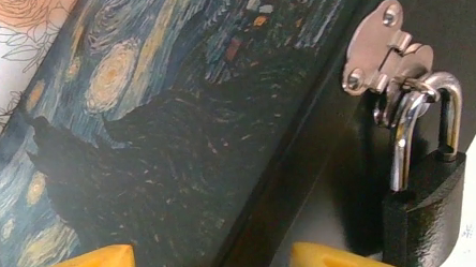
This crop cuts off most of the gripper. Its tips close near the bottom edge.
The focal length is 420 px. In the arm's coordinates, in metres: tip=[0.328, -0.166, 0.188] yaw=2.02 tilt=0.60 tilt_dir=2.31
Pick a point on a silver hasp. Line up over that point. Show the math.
Silver hasp: pixel (384, 48)
Where the gripper would land: (214, 261)
Gap right in the image ≈ 0.039 m
Gap up in the image ≈ 0.046 m
Image right, in the arm's axes = (cos(yaw), sin(yaw)) = (cos(2.02), sin(2.02)) = (-0.434, 0.901)
Image up, in the arm's axes = (-sin(yaw), cos(yaw)) = (-0.901, -0.434)
Move = gap right * image right + gap up * image up = 0.039 * (-0.434, 0.901) + 0.046 * (-0.901, -0.434) = (-0.058, 0.015) m
Goal = tip + move = (0.328, -0.166) + (-0.058, 0.015) = (0.270, -0.151) m
Length of the move = sqrt((-0.058)^2 + 0.015^2) = 0.060 m
Already lined up (within 0.02 m)? 0.060 >= 0.02, so no
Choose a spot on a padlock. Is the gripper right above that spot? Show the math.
Padlock: pixel (422, 210)
Where the gripper would land: (214, 261)
Gap right in the image ≈ 0.053 m
Gap up in the image ≈ 0.003 m
Image right, in the arm's axes = (cos(yaw), sin(yaw)) = (cos(2.02), sin(2.02)) = (-0.434, 0.901)
Image up, in the arm's axes = (-sin(yaw), cos(yaw)) = (-0.901, -0.434)
Move = gap right * image right + gap up * image up = 0.053 * (-0.434, 0.901) + 0.003 * (-0.901, -0.434) = (-0.026, 0.046) m
Goal = tip + move = (0.328, -0.166) + (-0.026, 0.046) = (0.302, -0.120) m
Length of the move = sqrt((-0.026)^2 + 0.046^2) = 0.053 m
Lined up (within 0.02 m)? 0.053 >= 0.02, so no
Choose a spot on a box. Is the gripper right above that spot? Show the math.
Box: pixel (182, 65)
Where the gripper would land: (214, 261)
Gap right in the image ≈ 0.016 m, ignoring height (the point only appears left of the landing spot because of the viewpoint)
Gap up in the image ≈ 0.037 m
Image right, in the arm's axes = (cos(yaw), sin(yaw)) = (cos(2.02), sin(2.02)) = (-0.434, 0.901)
Image up, in the arm's axes = (-sin(yaw), cos(yaw)) = (-0.901, -0.434)
Move = gap right * image right + gap up * image up = 0.016 * (-0.434, 0.901) + 0.037 * (-0.901, -0.434) = (-0.040, -0.002) m
Goal = tip + move = (0.328, -0.166) + (-0.040, -0.002) = (0.288, -0.168) m
Length of the move = sqrt((-0.040)^2 + (-0.002)^2) = 0.040 m
Lined up (within 0.02 m)? 0.040 >= 0.02, so no
